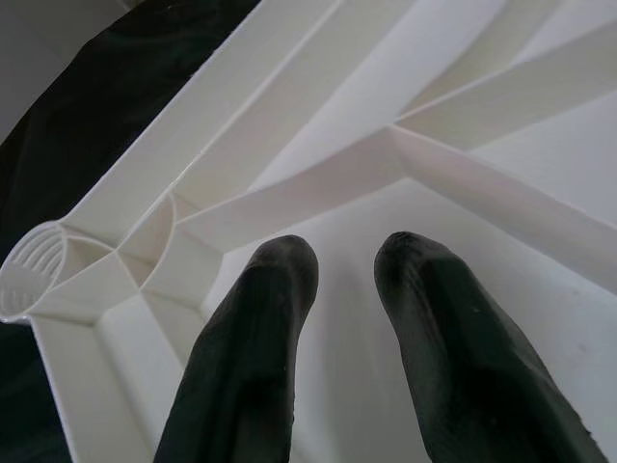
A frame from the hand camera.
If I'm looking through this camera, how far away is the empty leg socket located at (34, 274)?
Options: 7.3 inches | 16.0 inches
7.3 inches
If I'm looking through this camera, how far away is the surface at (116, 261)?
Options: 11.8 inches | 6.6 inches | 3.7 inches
6.6 inches
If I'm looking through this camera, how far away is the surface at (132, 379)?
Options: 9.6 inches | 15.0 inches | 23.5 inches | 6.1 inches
6.1 inches
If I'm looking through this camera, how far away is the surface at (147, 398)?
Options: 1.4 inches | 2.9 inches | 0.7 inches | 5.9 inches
5.9 inches
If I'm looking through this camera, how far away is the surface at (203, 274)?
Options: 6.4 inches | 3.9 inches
6.4 inches
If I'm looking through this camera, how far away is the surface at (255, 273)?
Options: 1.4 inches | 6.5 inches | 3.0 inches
3.0 inches
